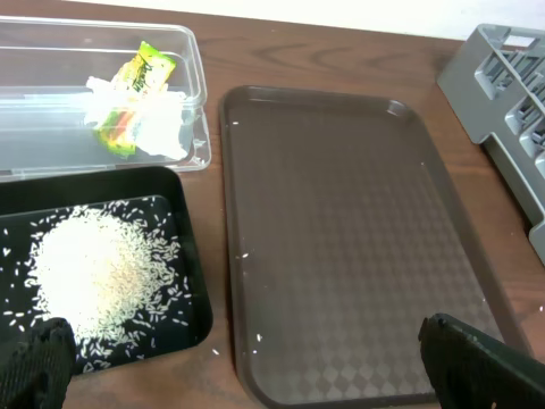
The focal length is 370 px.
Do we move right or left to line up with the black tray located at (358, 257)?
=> Right
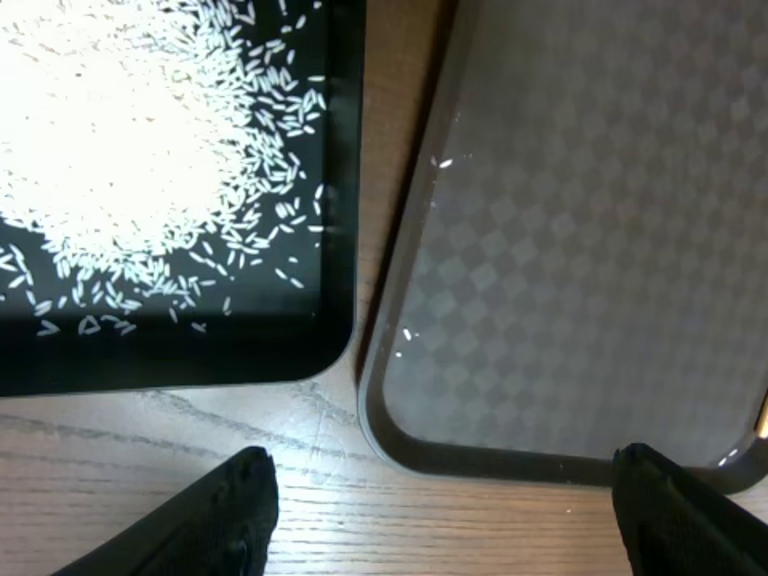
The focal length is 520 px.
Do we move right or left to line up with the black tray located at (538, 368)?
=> Right
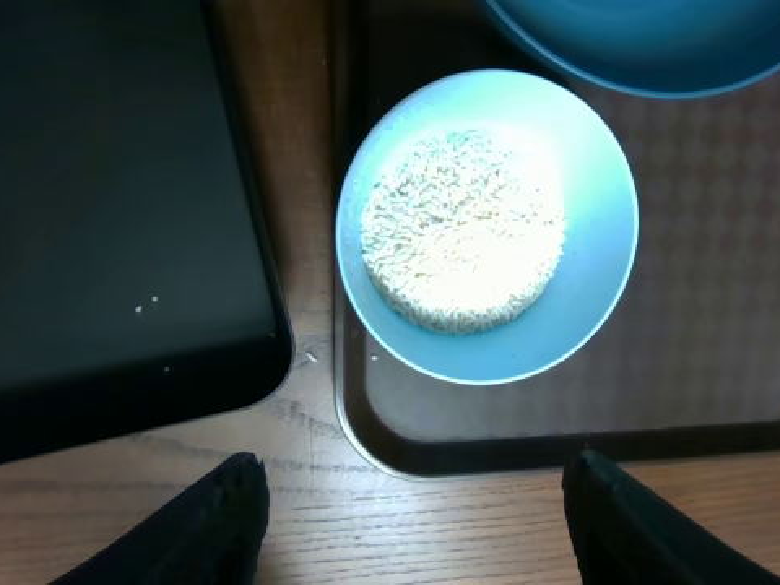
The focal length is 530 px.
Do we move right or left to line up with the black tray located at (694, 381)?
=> Right
